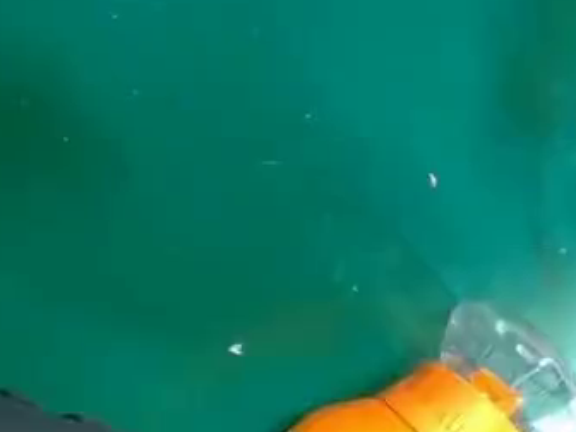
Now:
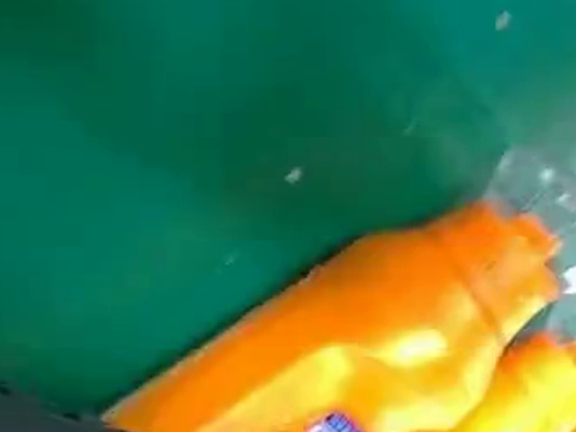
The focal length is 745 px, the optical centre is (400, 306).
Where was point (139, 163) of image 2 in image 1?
[68, 348]
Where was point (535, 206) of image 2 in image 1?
[490, 358]
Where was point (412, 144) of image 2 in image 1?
[358, 310]
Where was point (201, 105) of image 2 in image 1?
[133, 282]
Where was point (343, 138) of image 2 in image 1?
[285, 307]
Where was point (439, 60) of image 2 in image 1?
[375, 224]
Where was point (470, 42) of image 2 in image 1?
[404, 204]
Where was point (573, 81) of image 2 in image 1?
[511, 236]
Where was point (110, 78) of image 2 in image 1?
[34, 259]
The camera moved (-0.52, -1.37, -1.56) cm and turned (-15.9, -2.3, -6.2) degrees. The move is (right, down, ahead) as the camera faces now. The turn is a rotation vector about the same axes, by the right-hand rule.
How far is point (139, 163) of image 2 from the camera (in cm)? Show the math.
Same point in image 1: (68, 348)
Lens distortion: small
Without the rotation = (68, 348) rotated by (15.9, 2.3, 6.2) degrees = (103, 104)
Parallax in y = 104 − 163 = -59 px
Pixels from centre = 104 − 306 = -202 px
Depth = (focal length × move down − pixels from centre × move ahead) / parallax = (745 × (-1.37) − (-202) × (-1.56)) / (-59) = (-1020.65 − 315.12) / (-59) = -1335.77 / (-59) = 22.6 cm
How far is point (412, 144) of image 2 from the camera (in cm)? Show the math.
Same point in image 1: (358, 310)
Lens distortion: small
Without the rotation = (358, 310) rotated by (15.9, 2.3, 6.2) degrees = (398, 95)
Parallax in y = 95 − 144 = -49 px
Pixels from centre = 95 − 306 = -211 px
Depth = (focal length × move down − pixels from centre × move ahead) / parallax = (745 × (-1.37) − (-211) × (-1.56)) / (-49) = (-1020.65 − 329.16) / (-49) = -1349.81 / (-49) = 27.5 cm
